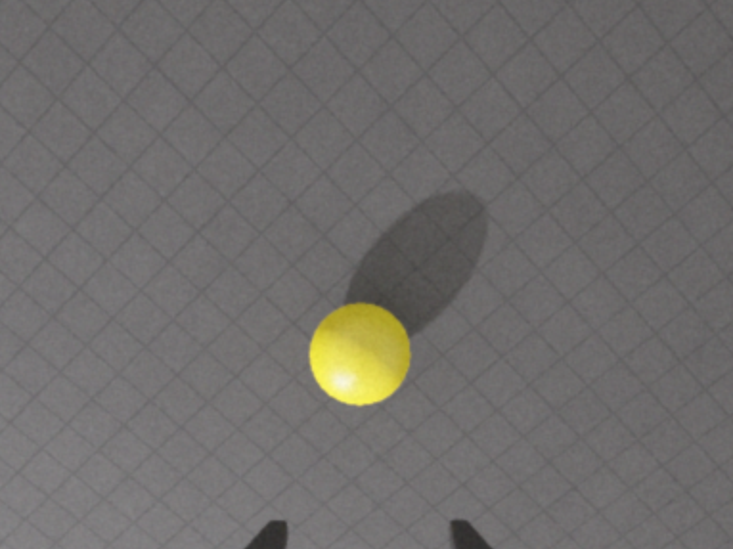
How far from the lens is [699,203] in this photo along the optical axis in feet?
0.846

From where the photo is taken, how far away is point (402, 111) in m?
0.251

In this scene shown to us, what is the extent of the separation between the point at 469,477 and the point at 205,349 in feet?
0.479

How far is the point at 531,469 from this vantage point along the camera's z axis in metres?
0.297

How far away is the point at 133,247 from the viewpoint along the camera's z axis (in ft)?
0.890

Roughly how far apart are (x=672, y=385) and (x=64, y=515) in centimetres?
31.4

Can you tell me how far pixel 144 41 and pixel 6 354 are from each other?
16.3cm

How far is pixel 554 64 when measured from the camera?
24.4 centimetres

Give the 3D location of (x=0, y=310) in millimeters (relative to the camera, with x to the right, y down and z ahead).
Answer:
(-171, 17, 282)

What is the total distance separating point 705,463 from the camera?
0.293 metres

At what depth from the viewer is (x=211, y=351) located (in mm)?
284

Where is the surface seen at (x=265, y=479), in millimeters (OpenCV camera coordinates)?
(-51, 104, 303)

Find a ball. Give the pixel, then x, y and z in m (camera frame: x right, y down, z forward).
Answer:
[360, 352], at (-0.002, 0.031, 0.237)

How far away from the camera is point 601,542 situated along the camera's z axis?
0.308 m
